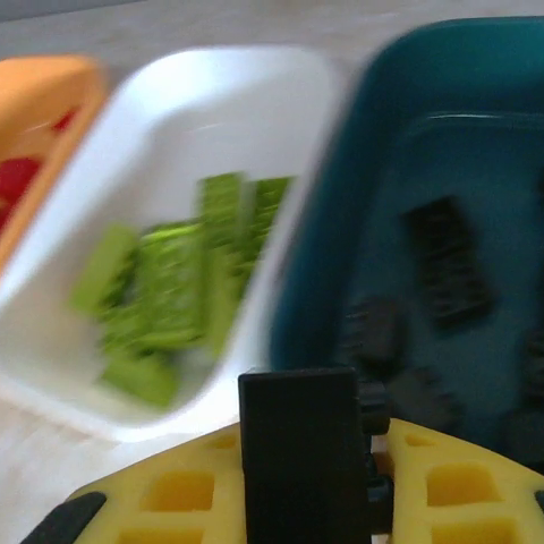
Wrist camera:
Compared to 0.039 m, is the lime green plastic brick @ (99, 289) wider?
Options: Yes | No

No

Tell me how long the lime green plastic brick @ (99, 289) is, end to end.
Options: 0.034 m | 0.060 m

0.060 m

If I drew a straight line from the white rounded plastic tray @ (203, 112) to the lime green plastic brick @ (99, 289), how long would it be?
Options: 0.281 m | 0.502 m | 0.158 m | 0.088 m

0.158 m

